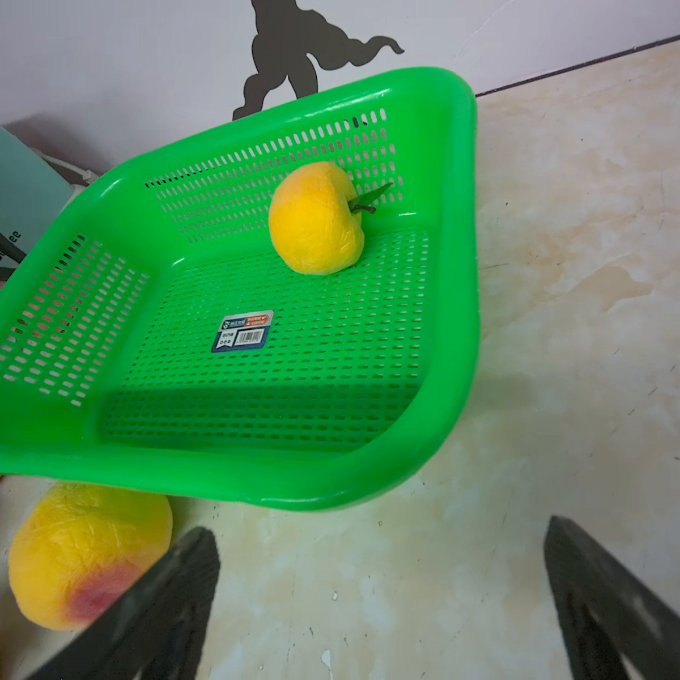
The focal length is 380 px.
Projected onto the approach axis, the distance from the fingertips to the small label @ (243, 329) comes to 228 millimetres.
The side-to-side move that centers the gripper on the small label @ (243, 329) is 120 millimetres left.
The basket @ (84, 388) appears at a camera distance of 333 millimetres.
Relative to my fingers, the basket @ (84, 388) is on my left.
